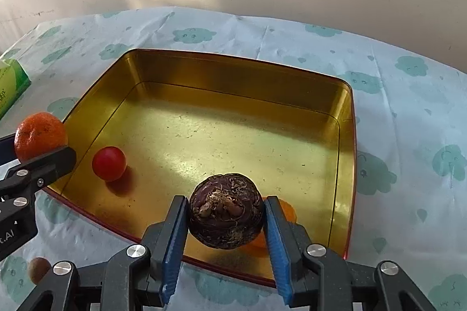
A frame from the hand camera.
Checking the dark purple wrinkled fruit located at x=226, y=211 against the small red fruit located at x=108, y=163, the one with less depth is the dark purple wrinkled fruit.
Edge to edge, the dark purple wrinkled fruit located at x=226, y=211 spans three centimetres.
